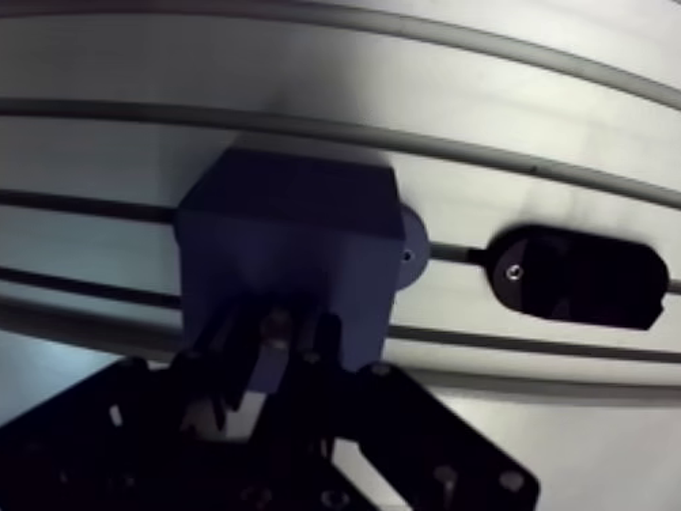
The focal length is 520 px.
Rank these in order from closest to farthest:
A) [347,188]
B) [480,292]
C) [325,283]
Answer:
[325,283], [347,188], [480,292]

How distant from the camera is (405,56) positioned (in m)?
0.20

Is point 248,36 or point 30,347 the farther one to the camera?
point 30,347

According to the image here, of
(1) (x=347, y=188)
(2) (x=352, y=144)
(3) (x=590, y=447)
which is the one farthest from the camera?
(3) (x=590, y=447)

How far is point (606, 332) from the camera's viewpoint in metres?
0.27

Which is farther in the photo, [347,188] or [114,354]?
[114,354]

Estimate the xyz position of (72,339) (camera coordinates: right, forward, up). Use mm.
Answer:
(-156, 271, -47)

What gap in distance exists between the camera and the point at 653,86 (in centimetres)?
20.6

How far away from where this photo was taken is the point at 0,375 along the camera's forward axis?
287 millimetres

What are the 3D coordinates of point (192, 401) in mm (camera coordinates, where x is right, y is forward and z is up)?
(-37, 122, -36)

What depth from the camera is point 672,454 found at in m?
0.30

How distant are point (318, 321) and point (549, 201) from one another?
0.433 feet

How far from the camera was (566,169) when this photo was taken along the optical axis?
0.23m

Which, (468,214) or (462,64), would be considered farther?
(468,214)

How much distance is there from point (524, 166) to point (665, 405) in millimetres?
194

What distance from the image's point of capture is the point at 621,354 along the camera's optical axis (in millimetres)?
276

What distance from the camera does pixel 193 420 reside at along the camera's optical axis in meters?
0.12

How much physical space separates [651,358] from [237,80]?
0.28 m

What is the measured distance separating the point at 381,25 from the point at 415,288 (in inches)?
4.99

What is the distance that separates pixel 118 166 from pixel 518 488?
21.7 centimetres

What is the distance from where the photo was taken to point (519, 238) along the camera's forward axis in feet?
0.77

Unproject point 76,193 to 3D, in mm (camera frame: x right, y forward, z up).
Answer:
(-132, 236, 31)

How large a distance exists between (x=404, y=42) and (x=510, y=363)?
0.18 metres
